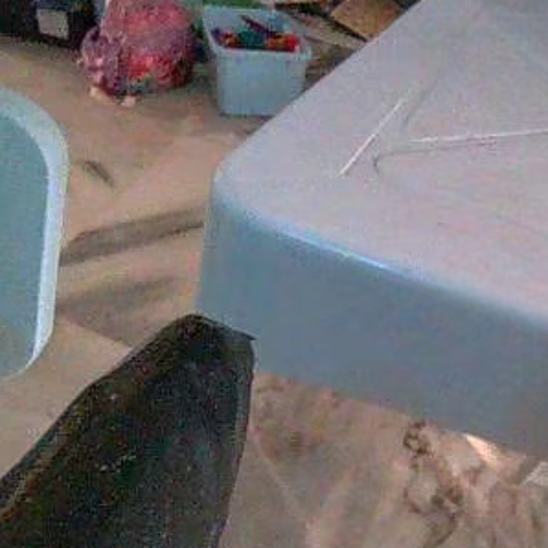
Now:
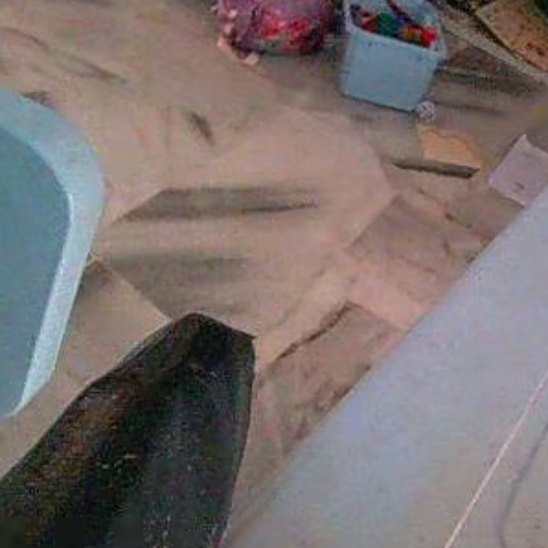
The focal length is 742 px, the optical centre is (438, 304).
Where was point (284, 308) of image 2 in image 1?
hidden
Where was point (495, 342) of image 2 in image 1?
[379, 72]
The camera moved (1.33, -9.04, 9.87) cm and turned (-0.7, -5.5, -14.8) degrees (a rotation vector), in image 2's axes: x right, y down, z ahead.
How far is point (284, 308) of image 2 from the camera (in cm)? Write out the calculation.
Same point in image 1: hidden, so can't triangulate
Estimated depth ≈ 119.4 cm
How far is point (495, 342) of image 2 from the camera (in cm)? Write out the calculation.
Same point in image 1: (379, 72)
Lens distortion: small
With the camera's turn undone = (379, 72) rotated by (0.7, 5.5, 14.8) degrees = (512, 64)
Parallax in y = 64 - 342 = -278 px
Pixels from centre = 64 - 304 = -240 px
Depth = (focal length * move down - pixels from centre * move ahead) / parallax = (742 * (-9.04) - (-240) * 9.87) / (-278) = (-6707.68 - (-2368.8)) / (-278) = -4338.88 / (-278) = 15.6 cm
